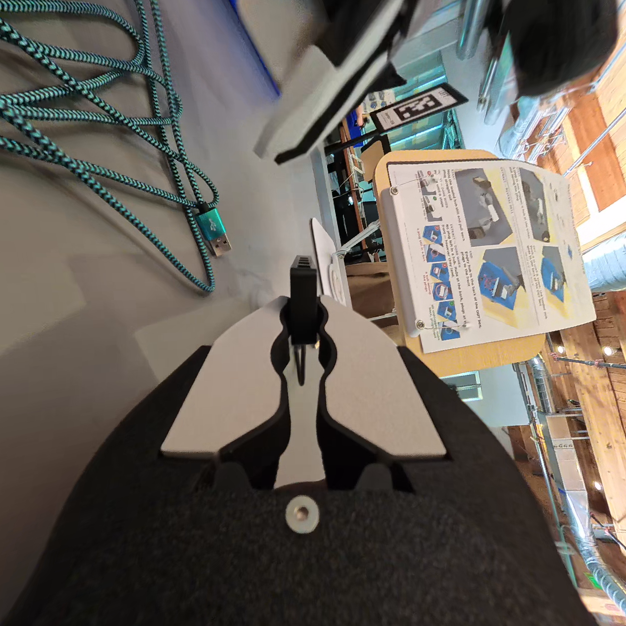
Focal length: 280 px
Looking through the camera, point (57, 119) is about 10 cm away.
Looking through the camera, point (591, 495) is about 450 cm away.
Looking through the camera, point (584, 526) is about 409 cm away.
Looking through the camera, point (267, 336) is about 10 cm away.
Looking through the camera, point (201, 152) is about 20 cm away.
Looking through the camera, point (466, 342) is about 41 cm away.
